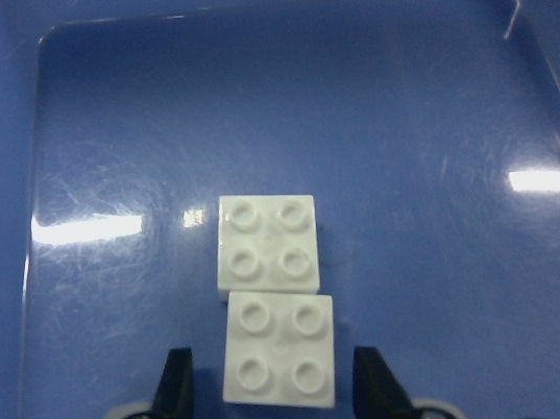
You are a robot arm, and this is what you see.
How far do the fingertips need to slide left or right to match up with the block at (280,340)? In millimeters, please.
right 1 millimetre
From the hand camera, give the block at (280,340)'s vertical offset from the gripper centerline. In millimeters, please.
up 17 millimetres
